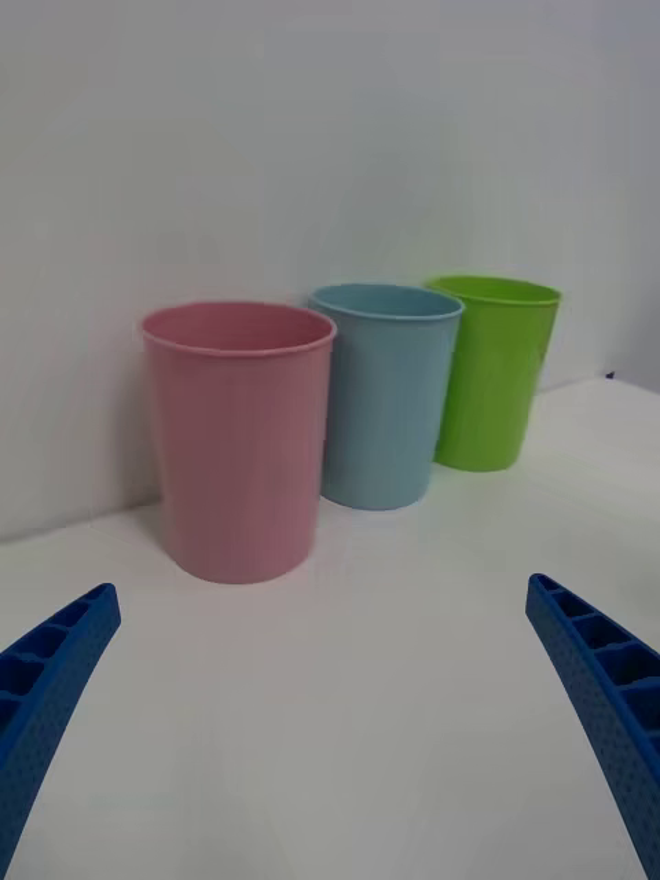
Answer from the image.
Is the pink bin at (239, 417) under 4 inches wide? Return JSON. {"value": false}
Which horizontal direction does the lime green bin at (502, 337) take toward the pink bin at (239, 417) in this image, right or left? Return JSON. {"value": "left"}
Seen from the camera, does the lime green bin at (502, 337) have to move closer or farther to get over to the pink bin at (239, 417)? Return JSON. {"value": "closer"}
